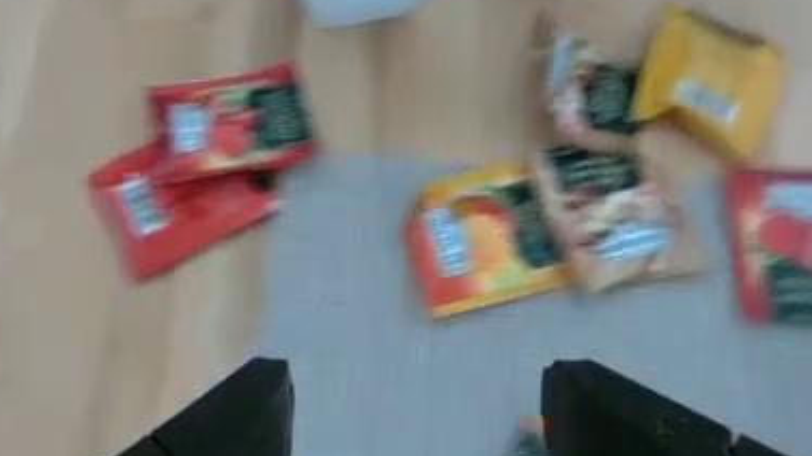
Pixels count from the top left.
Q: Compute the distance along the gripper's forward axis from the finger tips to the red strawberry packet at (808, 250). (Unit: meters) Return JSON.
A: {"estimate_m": 0.194}
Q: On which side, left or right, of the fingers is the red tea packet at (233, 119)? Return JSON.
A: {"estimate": "left"}
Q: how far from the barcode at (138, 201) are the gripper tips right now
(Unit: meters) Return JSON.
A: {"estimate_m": 0.249}
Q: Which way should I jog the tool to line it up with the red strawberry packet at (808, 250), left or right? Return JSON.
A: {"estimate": "right"}
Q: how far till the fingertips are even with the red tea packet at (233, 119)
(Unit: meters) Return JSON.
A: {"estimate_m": 0.244}
